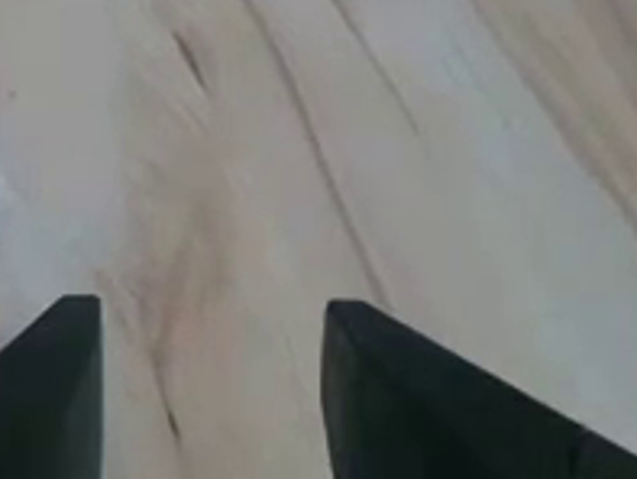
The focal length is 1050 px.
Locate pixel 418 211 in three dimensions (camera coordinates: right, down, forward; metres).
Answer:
(0.019, -0.006, 0.225)

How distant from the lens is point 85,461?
8.7 cm

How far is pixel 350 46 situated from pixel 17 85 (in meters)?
0.07

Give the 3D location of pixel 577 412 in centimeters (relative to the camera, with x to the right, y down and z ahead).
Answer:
(5.0, 3.4, 23.0)

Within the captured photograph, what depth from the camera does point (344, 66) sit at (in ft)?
0.74

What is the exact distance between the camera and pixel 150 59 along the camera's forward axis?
20.9 cm

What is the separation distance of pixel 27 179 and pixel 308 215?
57mm

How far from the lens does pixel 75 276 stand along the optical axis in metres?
0.20

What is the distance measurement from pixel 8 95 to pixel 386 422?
0.13 m

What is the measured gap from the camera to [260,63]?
21.8 cm

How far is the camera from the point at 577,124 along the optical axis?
9.55 inches

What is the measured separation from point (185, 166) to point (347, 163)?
3.4 centimetres

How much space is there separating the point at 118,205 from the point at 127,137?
0.01 metres

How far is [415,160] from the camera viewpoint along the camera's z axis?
8.93 inches

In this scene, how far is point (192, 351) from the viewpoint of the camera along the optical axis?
0.20m

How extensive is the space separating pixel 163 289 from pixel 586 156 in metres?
0.10

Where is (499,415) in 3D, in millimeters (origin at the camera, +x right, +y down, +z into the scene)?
(13, 13, 84)

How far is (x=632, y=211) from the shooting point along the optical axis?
0.24 meters
